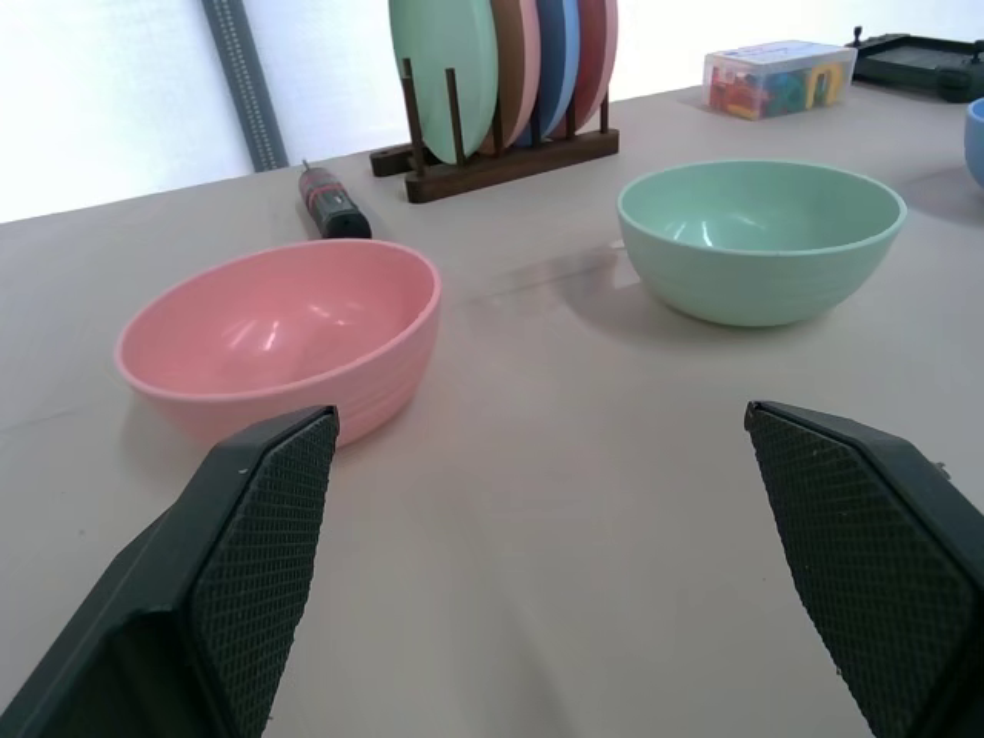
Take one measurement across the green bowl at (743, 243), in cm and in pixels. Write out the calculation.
Real size ≈ 11.8 cm
Edge pixels: (624, 243), (892, 243)
Size in the image = 892 − 624 = 268 px
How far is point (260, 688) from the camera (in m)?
0.07
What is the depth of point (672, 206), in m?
0.37
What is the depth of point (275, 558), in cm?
7.4
